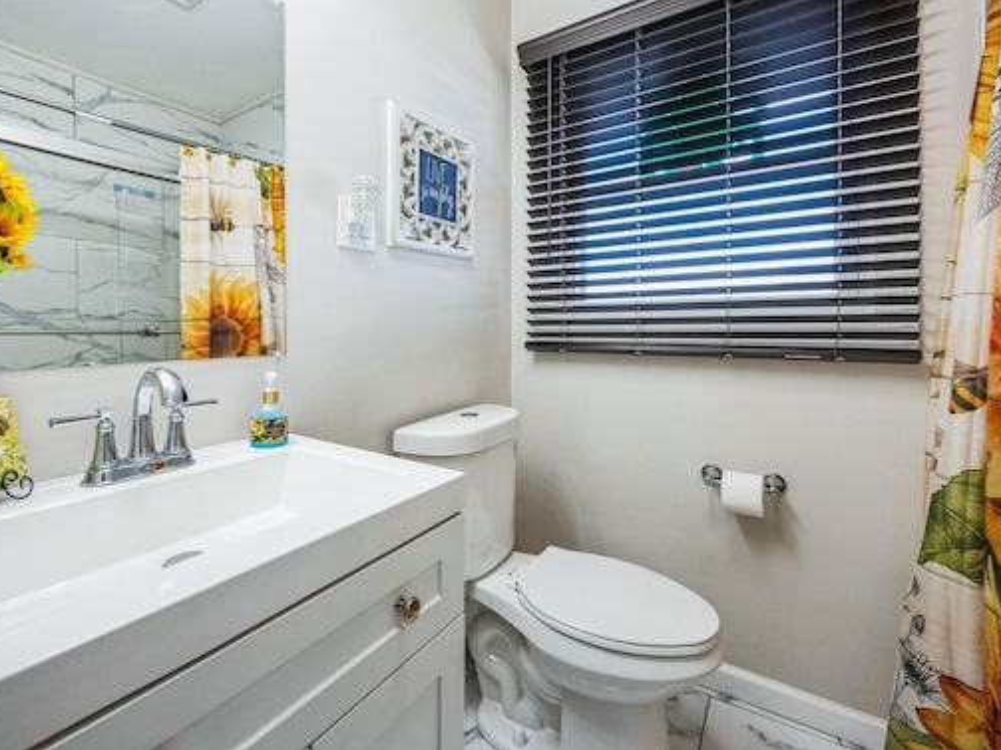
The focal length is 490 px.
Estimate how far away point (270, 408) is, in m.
0.987
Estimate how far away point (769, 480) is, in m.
1.372
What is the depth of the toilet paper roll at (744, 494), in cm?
135.4
